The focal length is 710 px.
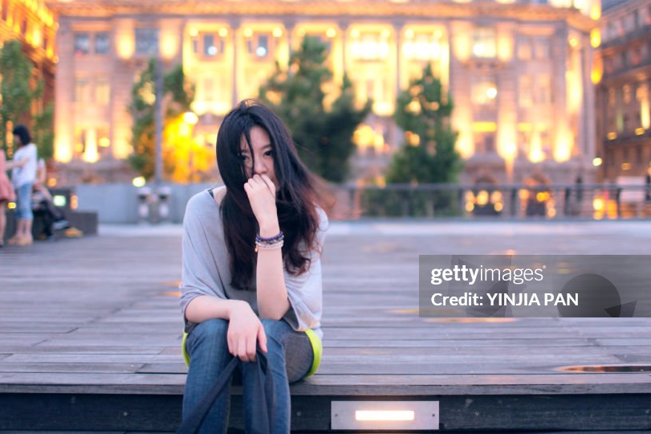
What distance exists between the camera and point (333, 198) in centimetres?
298

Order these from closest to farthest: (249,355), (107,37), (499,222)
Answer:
1. (249,355)
2. (499,222)
3. (107,37)

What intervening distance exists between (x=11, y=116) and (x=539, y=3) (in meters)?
45.5

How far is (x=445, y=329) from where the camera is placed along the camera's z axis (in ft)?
14.1

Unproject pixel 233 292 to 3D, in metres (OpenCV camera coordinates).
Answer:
(-0.38, 0.32, 2.96)

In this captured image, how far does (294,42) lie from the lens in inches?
2374

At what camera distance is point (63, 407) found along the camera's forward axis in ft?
9.70

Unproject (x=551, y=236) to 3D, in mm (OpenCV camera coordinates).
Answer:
(4864, 422, 15080)

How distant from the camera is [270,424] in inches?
97.9

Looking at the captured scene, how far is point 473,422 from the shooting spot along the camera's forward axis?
296 cm

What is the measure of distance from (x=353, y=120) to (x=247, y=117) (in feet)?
116

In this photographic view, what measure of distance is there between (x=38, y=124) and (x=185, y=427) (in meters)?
42.9

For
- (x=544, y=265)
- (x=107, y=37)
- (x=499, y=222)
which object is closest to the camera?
(x=544, y=265)

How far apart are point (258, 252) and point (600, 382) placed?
1500 millimetres

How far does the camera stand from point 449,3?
2347 inches

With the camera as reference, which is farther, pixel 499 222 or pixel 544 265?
pixel 499 222

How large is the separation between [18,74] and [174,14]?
21.5 metres

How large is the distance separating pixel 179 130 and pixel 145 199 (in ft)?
67.2

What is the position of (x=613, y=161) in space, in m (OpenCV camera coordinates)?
(30.80, -5.96, 74.65)

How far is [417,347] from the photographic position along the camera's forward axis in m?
3.74

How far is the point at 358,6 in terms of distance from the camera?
59696 mm
